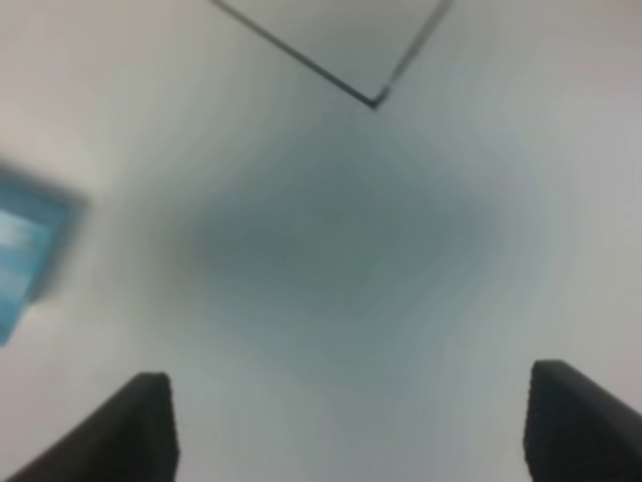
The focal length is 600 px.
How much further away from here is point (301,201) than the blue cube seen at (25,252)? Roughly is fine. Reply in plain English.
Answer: That's about 0.04 m.
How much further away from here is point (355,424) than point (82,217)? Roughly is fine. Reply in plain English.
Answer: That's about 0.05 m.
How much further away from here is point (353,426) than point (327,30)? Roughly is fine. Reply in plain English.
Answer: That's about 0.04 m.
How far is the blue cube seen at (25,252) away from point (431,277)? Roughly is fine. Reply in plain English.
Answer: roughly 0.16 m
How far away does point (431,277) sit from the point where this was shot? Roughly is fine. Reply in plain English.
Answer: Maybe 0.26 m.
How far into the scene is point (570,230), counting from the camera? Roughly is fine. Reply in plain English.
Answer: Estimated at 0.27 m.
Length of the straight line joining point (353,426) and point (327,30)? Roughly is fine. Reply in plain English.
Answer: approx 0.16 m
